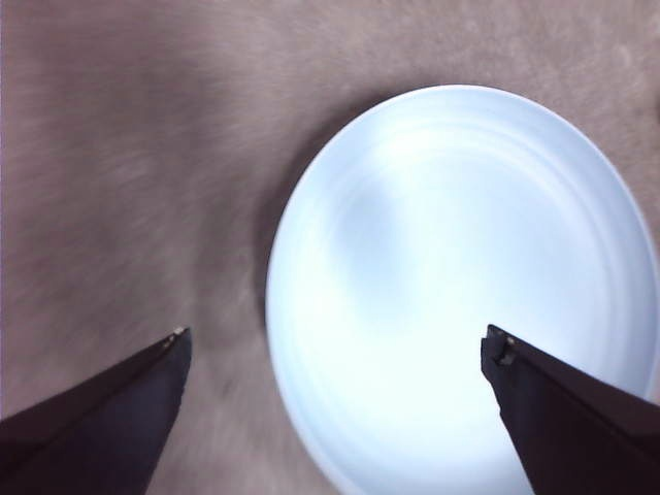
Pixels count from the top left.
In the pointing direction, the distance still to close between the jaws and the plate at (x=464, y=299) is 103 mm.
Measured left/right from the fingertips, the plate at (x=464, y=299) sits 65 mm right.
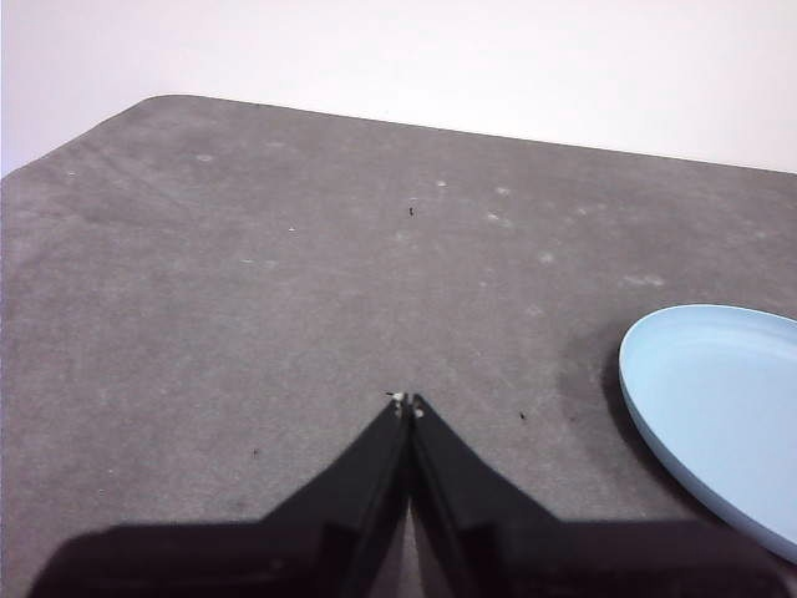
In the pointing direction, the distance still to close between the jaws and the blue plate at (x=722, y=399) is 179 mm.
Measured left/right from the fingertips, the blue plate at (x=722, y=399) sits 186 mm right.
